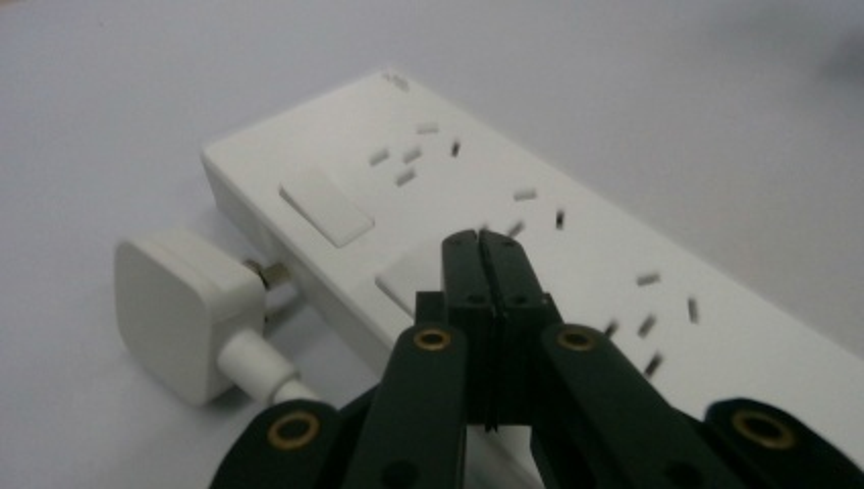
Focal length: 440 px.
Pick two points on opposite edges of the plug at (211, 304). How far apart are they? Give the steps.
Physical size ≈ 3.6 cm
Endpoints: (206, 244), (219, 394)
Apparent size = √((219 − 206)² + (394 − 244)²) = 151 px
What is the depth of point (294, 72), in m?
0.21
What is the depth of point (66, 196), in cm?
15.4
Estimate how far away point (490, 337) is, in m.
0.08
